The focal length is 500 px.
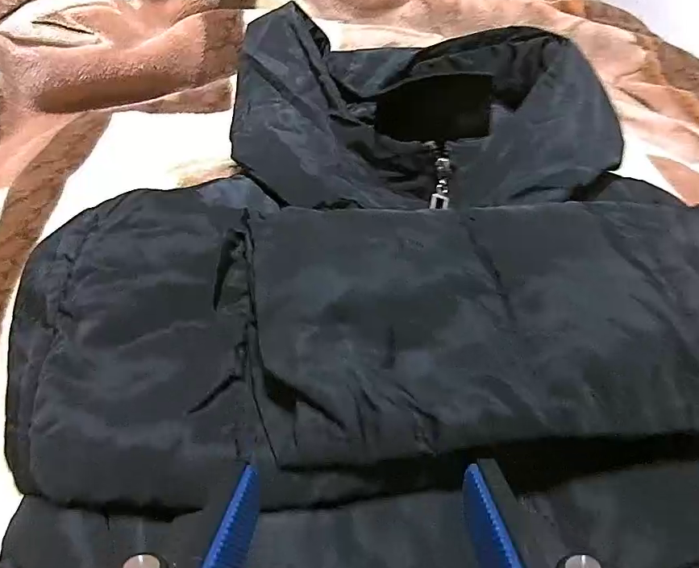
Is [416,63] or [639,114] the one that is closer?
[416,63]

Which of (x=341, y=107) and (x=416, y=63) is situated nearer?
(x=341, y=107)

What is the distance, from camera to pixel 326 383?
0.188 metres

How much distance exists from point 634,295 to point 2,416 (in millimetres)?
332

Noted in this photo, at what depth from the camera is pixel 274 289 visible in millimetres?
214

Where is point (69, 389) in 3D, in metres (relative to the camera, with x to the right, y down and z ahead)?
(-0.120, 0.042, 0.184)

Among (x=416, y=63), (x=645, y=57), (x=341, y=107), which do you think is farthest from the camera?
(x=645, y=57)

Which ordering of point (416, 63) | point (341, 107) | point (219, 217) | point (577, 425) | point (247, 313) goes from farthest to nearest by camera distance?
point (416, 63)
point (341, 107)
point (219, 217)
point (247, 313)
point (577, 425)

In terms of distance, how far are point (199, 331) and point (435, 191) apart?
0.557ft

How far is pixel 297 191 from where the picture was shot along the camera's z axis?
0.971ft

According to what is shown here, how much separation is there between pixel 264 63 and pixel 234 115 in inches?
1.83

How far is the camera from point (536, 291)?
21.4cm

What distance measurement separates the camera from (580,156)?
0.308m

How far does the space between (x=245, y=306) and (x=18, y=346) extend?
11.6 centimetres

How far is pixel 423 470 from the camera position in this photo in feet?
0.598

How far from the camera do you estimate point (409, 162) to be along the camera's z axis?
1.001 ft

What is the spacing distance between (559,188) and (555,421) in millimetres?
178

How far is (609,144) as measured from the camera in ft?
1.049

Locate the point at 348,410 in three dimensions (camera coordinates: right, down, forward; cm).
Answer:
(0.0, 4.7, 18.2)

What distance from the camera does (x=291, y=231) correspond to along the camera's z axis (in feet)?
0.773

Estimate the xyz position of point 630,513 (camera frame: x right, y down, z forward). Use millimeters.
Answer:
(126, 98, 176)

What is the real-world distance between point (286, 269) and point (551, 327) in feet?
0.391

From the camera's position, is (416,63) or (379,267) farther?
(416,63)
